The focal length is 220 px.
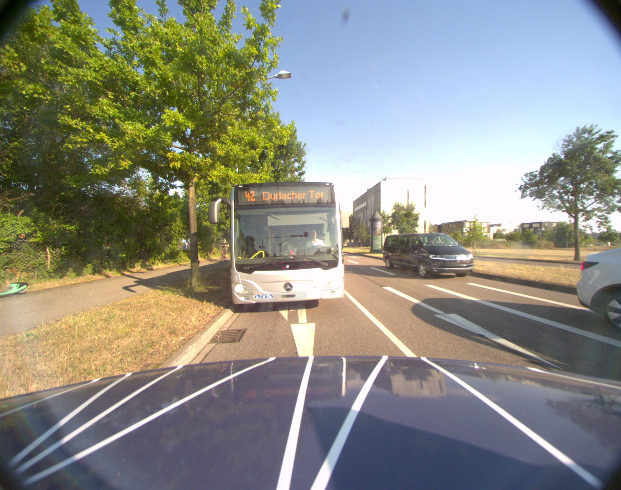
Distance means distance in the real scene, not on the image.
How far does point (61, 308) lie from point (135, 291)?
190 cm

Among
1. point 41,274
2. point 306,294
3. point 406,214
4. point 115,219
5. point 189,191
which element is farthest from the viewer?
point 406,214

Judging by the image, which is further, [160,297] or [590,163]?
[590,163]

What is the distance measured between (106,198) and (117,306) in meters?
5.57

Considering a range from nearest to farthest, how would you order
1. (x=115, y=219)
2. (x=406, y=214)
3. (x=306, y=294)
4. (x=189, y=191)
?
(x=306, y=294) → (x=189, y=191) → (x=115, y=219) → (x=406, y=214)

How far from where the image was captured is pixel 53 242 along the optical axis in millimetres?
7392

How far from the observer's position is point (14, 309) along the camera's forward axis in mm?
5056

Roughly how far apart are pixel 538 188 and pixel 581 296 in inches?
844

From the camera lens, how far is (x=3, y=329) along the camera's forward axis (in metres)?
3.99

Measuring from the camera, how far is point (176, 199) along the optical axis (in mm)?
19489

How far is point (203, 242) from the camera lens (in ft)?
60.6

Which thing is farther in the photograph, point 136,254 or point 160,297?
point 136,254

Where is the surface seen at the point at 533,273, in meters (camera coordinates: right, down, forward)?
(9.60, 1.14, 9.43)

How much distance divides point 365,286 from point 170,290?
6870 millimetres

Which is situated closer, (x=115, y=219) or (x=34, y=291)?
(x=34, y=291)

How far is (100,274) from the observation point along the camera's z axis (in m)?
9.00

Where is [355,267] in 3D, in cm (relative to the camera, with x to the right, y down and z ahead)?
(291, 135, 1462)

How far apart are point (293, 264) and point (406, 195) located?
82577 millimetres

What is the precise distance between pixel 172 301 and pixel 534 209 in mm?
29383

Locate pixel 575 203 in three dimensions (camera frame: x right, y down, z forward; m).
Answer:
(24.94, -4.18, 20.61)

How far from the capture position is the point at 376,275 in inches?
424

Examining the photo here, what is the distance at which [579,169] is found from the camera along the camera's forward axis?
16531mm

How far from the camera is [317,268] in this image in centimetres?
462
